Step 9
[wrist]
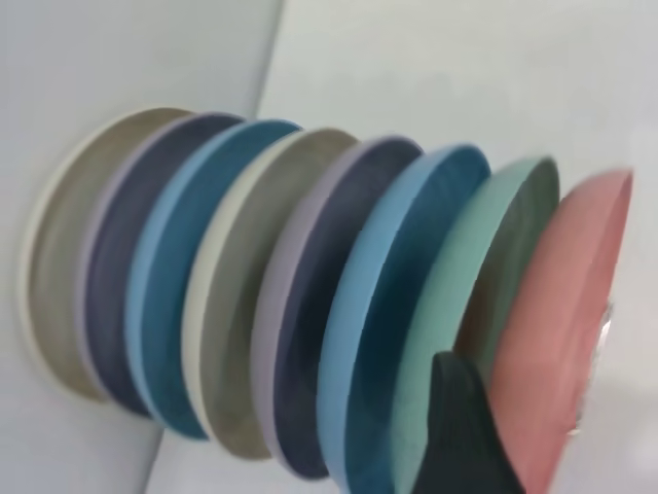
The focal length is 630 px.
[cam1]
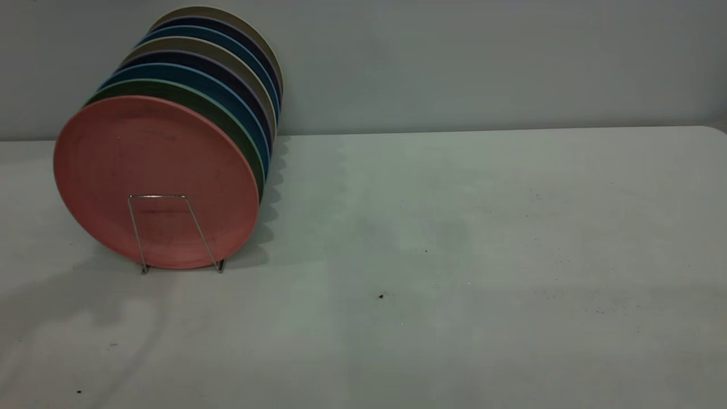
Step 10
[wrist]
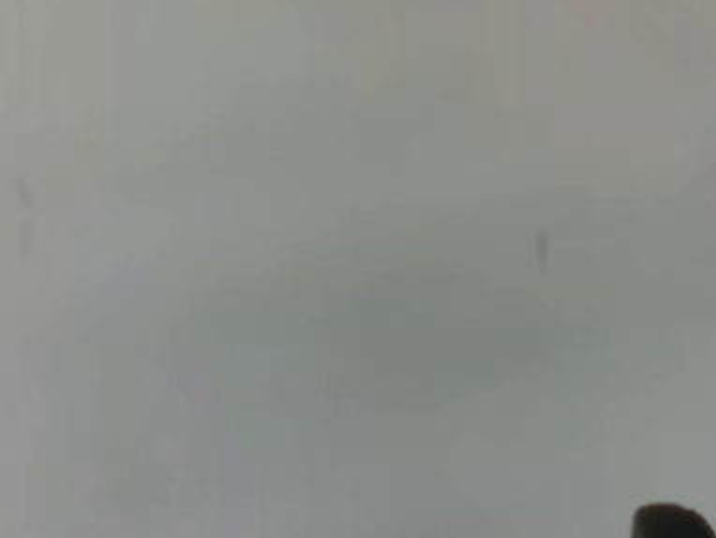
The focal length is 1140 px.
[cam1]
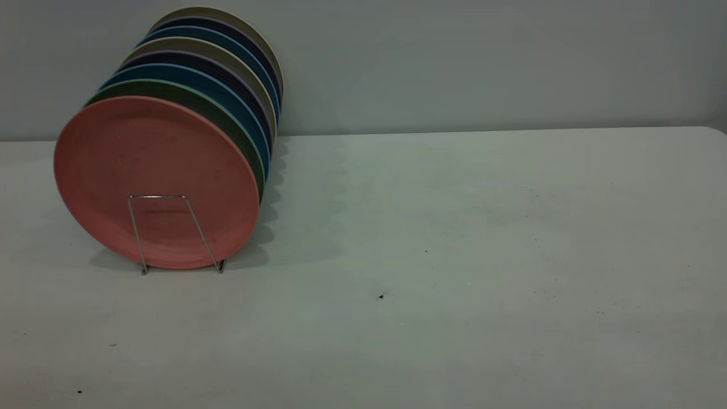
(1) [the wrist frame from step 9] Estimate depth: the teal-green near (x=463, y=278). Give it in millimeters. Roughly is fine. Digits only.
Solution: 243
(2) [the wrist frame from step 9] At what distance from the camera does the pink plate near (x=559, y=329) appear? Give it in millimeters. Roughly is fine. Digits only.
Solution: 230
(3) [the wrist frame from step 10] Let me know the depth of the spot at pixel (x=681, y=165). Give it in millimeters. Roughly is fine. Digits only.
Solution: 457
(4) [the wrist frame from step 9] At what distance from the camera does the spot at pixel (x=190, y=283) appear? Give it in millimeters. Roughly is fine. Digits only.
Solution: 282
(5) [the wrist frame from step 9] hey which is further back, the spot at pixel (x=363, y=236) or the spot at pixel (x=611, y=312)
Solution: spot at pixel (x=611, y=312)
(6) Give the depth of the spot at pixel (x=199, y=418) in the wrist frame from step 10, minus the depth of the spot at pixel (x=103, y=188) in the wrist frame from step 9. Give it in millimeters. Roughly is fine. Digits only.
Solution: 103
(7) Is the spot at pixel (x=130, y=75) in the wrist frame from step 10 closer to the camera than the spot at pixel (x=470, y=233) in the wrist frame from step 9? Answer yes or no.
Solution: no
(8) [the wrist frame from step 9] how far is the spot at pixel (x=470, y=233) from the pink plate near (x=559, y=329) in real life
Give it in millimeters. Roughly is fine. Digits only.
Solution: 51
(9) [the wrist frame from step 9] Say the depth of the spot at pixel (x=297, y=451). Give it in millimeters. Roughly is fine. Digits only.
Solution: 305
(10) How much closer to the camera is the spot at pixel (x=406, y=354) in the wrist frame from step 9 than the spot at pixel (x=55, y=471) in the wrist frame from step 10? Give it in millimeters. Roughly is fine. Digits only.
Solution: 179
